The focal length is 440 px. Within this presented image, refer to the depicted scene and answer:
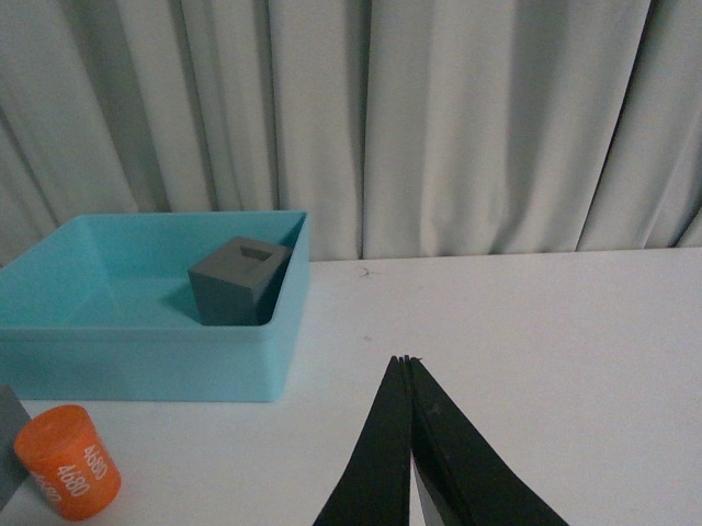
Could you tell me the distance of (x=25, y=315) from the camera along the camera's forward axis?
0.489 meters

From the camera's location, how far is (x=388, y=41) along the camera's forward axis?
0.473 m

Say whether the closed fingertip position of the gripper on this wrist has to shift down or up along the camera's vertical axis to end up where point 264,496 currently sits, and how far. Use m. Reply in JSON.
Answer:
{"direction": "down", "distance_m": 0.163}

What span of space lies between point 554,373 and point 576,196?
0.882 feet

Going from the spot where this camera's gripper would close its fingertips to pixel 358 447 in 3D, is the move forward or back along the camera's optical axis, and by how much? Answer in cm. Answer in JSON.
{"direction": "back", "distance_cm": 3.0}

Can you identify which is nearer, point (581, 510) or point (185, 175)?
point (581, 510)

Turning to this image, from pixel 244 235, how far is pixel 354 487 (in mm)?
546

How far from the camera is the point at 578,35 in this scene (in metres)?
0.475

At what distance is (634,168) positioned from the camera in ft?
1.857

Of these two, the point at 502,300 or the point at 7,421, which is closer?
the point at 7,421

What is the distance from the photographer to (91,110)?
1.729 ft

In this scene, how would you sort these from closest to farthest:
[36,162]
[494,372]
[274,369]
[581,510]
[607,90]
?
[581,510], [274,369], [494,372], [607,90], [36,162]

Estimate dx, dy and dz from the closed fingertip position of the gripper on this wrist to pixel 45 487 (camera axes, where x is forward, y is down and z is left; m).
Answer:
(0.212, 0.136, 0.229)

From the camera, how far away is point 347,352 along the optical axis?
49.3 centimetres

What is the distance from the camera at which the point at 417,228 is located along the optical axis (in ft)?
2.056

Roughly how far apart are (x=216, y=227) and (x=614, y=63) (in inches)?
20.30

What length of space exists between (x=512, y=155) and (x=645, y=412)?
0.340 m

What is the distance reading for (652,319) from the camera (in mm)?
526

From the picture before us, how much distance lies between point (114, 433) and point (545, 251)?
606 millimetres

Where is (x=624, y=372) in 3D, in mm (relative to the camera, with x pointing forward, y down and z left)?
(456, 110, -288)

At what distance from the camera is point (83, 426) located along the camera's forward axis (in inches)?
12.39

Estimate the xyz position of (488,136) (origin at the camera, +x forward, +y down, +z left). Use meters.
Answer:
(0.560, -0.170, -0.176)

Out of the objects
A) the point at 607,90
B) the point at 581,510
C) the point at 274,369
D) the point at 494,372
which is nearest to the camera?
the point at 581,510

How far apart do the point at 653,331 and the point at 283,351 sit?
427 millimetres

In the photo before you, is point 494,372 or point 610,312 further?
point 610,312

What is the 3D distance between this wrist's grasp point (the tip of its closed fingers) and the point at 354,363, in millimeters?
386

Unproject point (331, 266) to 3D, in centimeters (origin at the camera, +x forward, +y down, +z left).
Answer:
(64.8, -0.2, 2.9)
